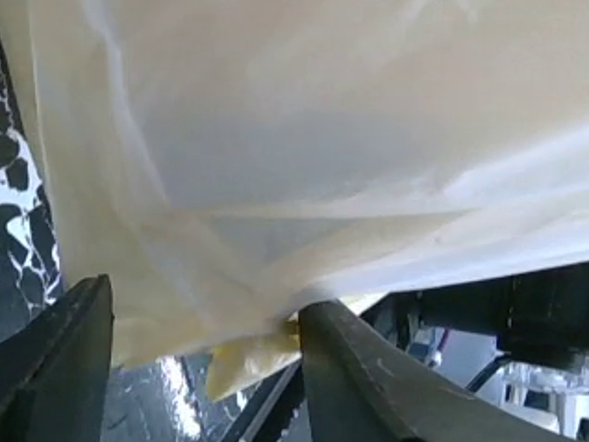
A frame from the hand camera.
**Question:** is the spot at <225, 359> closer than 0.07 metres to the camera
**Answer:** No

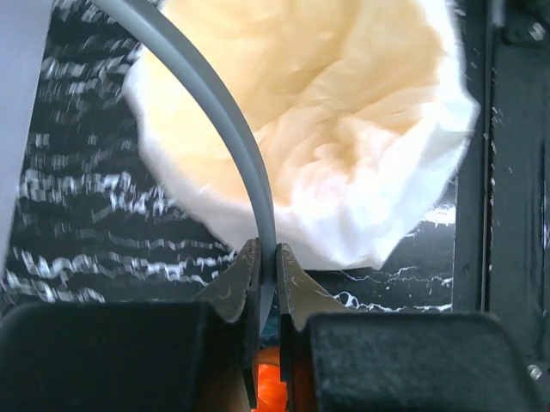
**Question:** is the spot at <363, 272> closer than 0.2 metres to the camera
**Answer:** No

